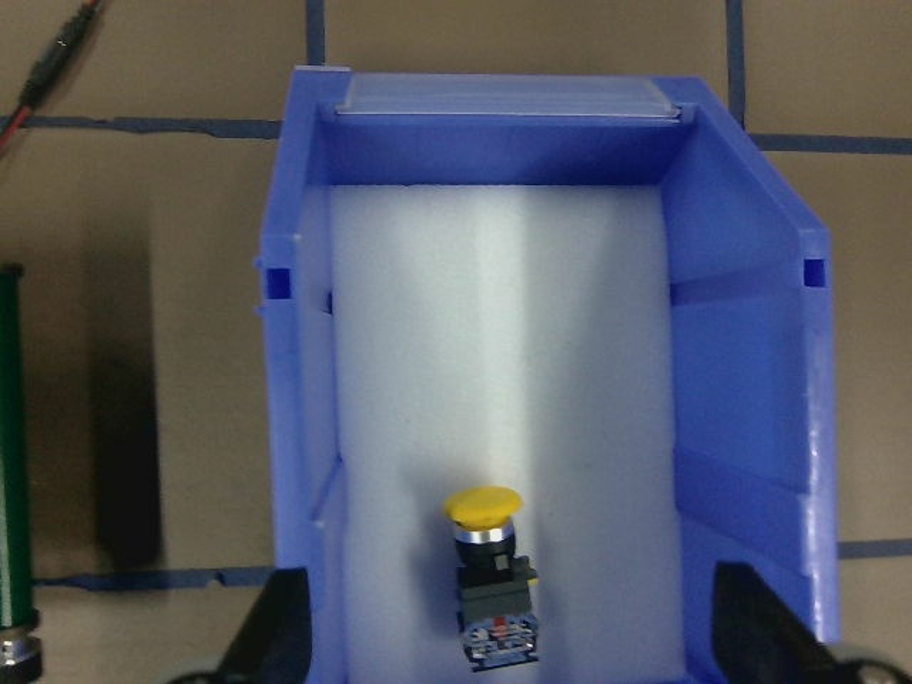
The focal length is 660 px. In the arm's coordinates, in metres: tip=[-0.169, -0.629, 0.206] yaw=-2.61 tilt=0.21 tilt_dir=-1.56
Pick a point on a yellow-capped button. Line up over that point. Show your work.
Yellow-capped button: pixel (488, 570)
Where the gripper would land: (448, 481)
Offset right in the picture ~ 0.015 m
Offset up in the picture ~ -0.038 m
Picture right, in the arm's axes = (cos(yaw), sin(yaw)) = (cos(-2.61), sin(-2.61)) = (-0.862, -0.507)
Picture up, in the arm's axes = (-sin(yaw), cos(yaw)) = (0.507, -0.862)
Move = offset right * picture right + offset up * picture up = 0.015 * (-0.862, -0.507) + (-0.038) * (0.507, -0.862) = (-0.032, 0.025) m
Target = tip + move = (-0.169, -0.629) + (-0.032, 0.025) = (-0.201, -0.604) m
Distance to move = sqrt((-0.032)**2 + 0.025**2) = 0.041 m
Lined up before the move (within 0.02 m)? 0.041 >= 0.02, so no
